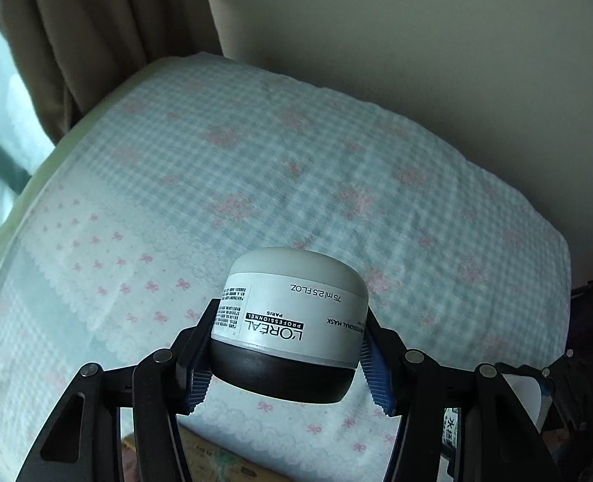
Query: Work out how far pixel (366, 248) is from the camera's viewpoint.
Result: 33.4 cm
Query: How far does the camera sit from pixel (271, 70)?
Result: 59.8 cm
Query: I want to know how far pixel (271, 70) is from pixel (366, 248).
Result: 55.5 cm
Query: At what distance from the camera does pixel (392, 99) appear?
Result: 51.8 cm
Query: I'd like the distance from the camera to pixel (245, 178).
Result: 35.8 cm
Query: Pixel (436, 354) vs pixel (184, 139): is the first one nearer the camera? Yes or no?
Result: yes
